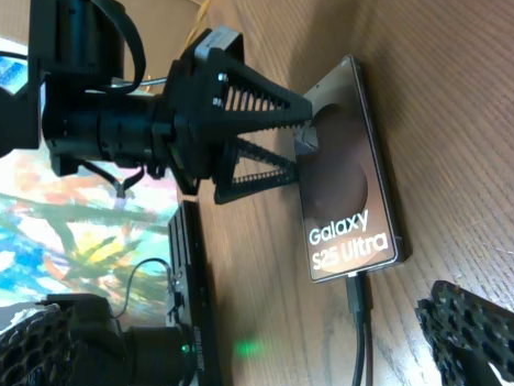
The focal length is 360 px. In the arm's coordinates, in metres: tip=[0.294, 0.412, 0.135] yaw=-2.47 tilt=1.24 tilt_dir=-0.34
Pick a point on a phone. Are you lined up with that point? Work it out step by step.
Phone: pixel (353, 236)
Going straight down, the gripper lands at: (497, 351)
Gap right in the image ~ -0.058 m
Gap up in the image ~ 0.073 m
Image right, in the arm's axes = (cos(yaw), sin(yaw)) = (cos(-2.47), sin(-2.47)) = (-0.783, -0.622)
Image up, in the arm's axes = (-sin(yaw), cos(yaw)) = (0.622, -0.783)
Move = gap right * image right + gap up * image up = -0.058 * (-0.783, -0.622) + 0.073 * (0.622, -0.783) = (0.091, -0.021) m
New position = tip + move = (0.294, 0.412) + (0.091, -0.021) = (0.385, 0.391) m
Length of the move = sqrt(0.091**2 + (-0.021)**2) = 0.093 m
Lined up (within 0.02 m)? 0.093 >= 0.02, so no
